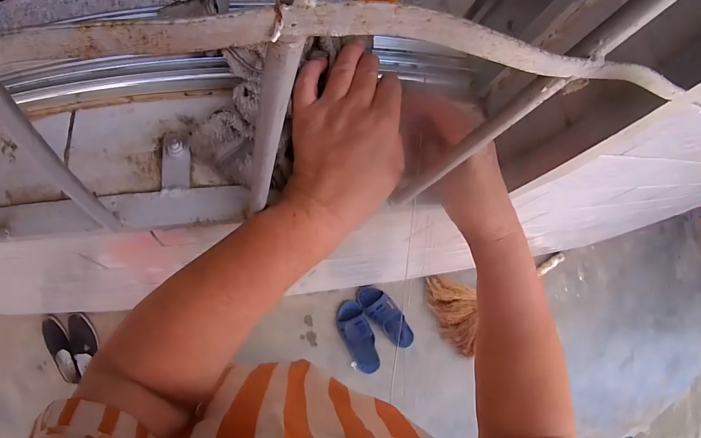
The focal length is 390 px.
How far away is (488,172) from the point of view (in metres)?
0.28

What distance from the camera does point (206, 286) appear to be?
246 millimetres

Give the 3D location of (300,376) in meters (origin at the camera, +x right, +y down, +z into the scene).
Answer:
(-0.056, 0.169, 0.393)

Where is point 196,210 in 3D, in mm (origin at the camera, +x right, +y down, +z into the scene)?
(-119, -6, 282)

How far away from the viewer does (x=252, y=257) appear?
25.6 centimetres

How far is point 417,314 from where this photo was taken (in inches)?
53.91

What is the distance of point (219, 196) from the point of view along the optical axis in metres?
0.29

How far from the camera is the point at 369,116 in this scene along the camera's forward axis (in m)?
0.27

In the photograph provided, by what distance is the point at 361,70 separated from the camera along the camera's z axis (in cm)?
28.3

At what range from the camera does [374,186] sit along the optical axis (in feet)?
0.90

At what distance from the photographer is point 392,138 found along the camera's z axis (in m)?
0.27

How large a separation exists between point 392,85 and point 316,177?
0.305 ft

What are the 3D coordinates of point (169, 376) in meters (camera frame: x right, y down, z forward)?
(-0.125, 0.106, 0.228)
